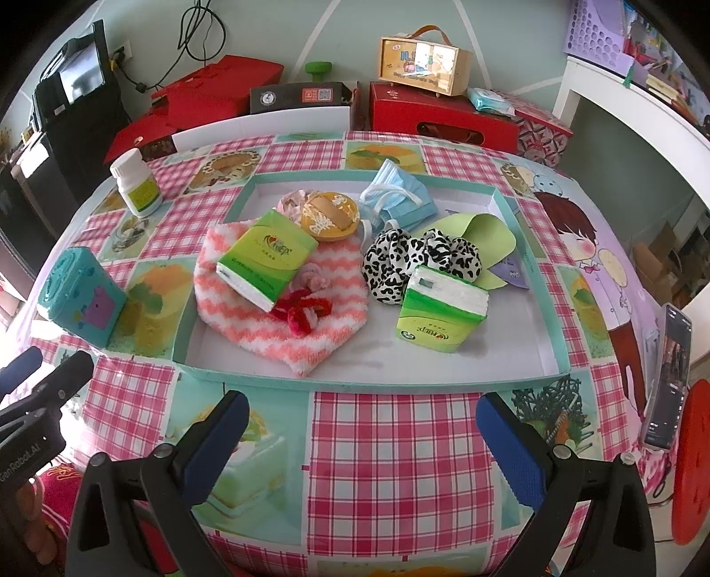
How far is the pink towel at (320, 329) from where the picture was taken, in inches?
The pink towel at (320, 329) sits about 7.3 in away.
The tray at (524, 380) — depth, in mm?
Roughly 155 mm.
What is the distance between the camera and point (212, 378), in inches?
6.8 in, roughly.
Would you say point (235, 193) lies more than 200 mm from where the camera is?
yes
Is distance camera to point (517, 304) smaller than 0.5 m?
yes
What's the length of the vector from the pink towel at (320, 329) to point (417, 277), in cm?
Looks like 7.6 cm.
